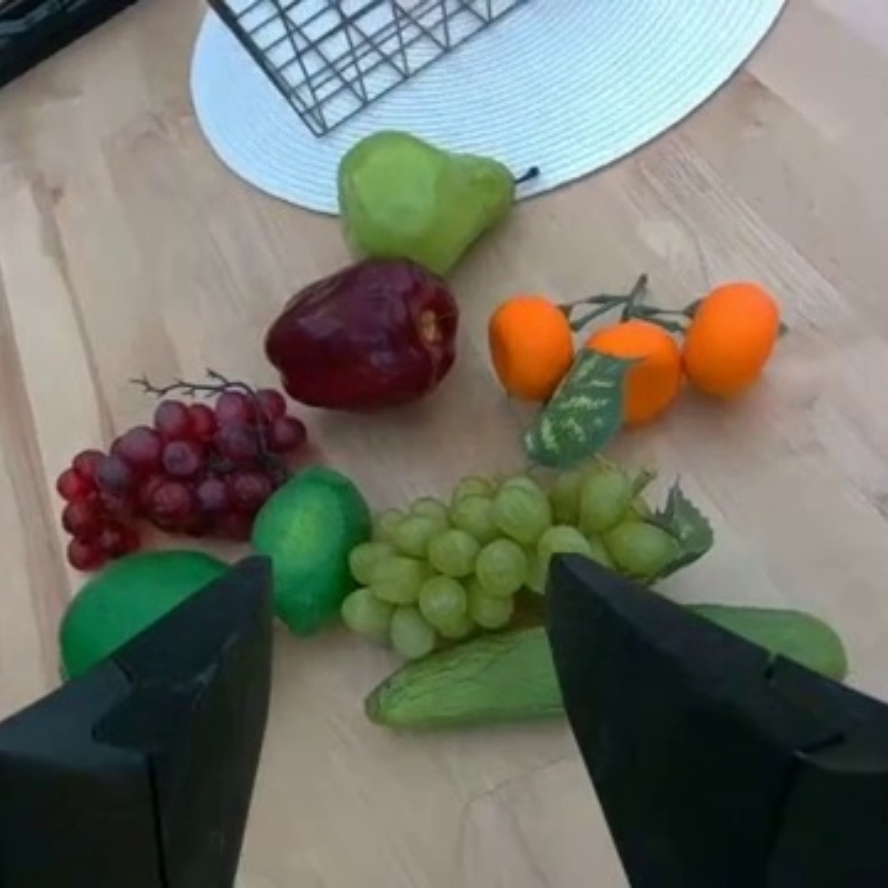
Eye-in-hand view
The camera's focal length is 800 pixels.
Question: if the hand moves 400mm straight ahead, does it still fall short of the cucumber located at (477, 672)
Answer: no

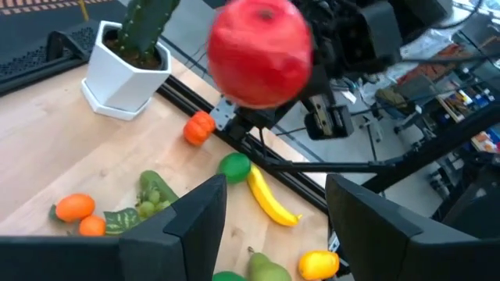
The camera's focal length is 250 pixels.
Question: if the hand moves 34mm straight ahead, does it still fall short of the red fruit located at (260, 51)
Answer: yes

